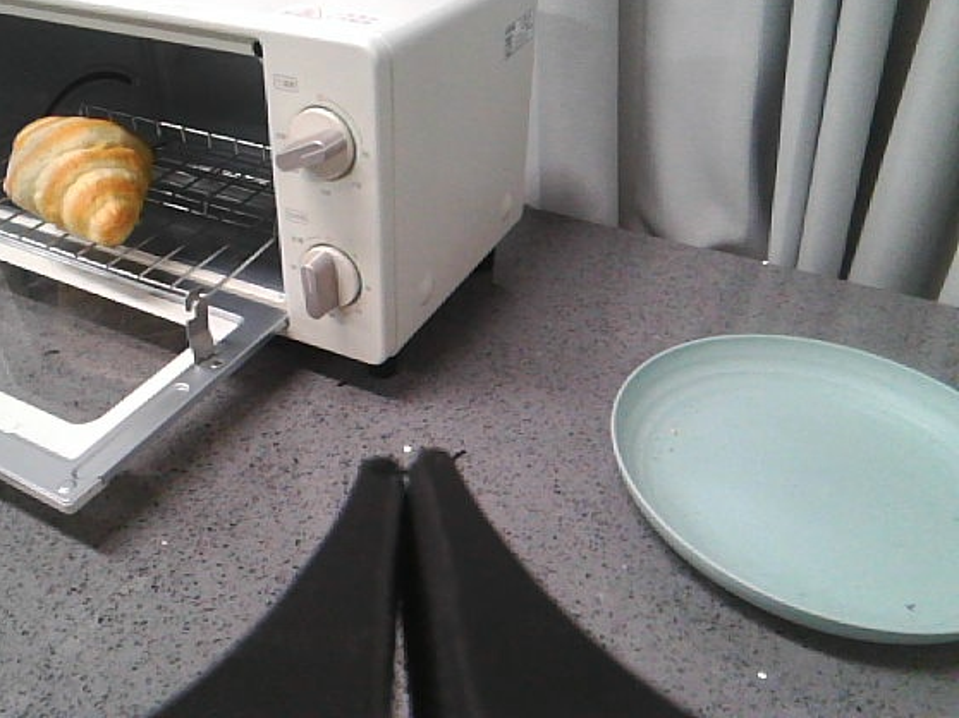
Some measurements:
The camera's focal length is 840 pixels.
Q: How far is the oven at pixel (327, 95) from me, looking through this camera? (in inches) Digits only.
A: 15.9
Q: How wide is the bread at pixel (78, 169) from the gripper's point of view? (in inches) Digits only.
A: 3.2
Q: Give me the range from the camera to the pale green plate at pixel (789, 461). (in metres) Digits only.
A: 0.441
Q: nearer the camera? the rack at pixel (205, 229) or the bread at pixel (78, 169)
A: bread
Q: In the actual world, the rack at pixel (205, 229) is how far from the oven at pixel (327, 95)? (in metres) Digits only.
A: 0.233
